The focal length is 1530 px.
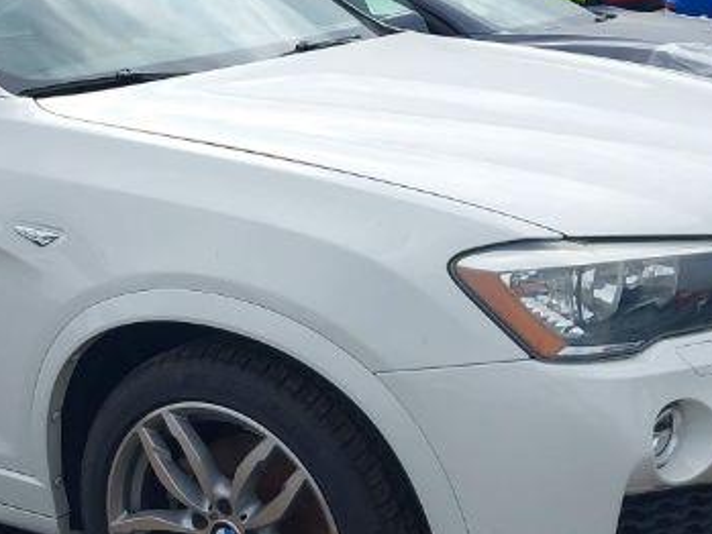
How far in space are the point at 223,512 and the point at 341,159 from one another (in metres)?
0.76

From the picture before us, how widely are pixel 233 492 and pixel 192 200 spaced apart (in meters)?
0.59

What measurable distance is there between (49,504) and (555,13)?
503 centimetres

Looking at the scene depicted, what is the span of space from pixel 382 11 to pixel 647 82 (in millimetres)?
3244

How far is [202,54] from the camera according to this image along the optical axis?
3.81m

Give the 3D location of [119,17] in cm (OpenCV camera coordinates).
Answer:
(-59, -63, 380)

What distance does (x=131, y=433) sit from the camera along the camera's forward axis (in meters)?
3.16

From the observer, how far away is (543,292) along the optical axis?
2.74 metres

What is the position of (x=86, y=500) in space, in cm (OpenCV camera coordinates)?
(-58, 51, 329)

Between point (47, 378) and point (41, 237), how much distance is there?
0.31 meters

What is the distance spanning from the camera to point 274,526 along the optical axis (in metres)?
3.09

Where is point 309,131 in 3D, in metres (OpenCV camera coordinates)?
(-0.10, -0.28, 3.16)

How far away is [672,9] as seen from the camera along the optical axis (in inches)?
499

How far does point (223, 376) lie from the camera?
2.99m

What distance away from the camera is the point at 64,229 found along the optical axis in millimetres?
3165

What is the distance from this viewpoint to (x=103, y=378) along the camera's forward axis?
3344 millimetres

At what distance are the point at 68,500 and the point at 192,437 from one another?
19.2 inches

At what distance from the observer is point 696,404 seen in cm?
279
